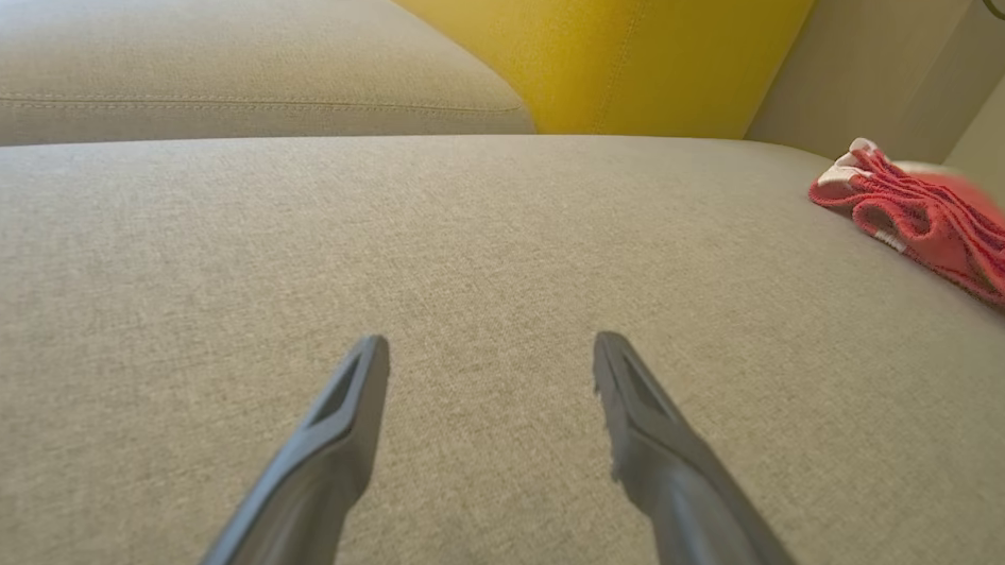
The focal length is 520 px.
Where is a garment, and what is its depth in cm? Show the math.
Position in the image: (966, 241)
Edges: (959, 288), (1003, 213)
Size in pixels = √((1003 − 959)² + (288 − 213)²) = 87 px
Actual size ≈ 5.3 cm
Distance from the camera = focal length × actual size / size in pixels = 520 × 5.3 / 87 = 31.7 cm
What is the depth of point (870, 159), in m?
0.360
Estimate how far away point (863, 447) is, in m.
0.173
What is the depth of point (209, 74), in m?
0.428
